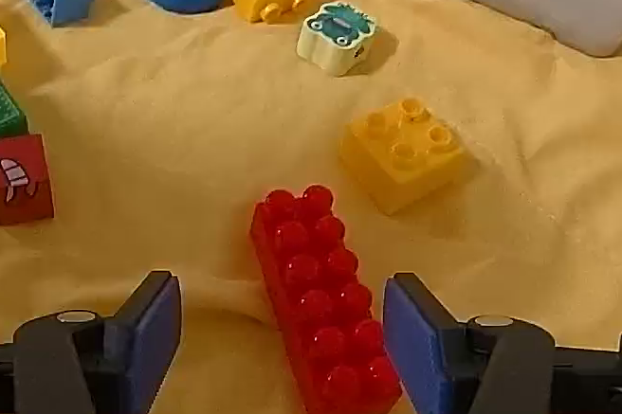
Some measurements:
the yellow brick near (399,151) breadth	4 cm
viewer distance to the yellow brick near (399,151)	24 cm
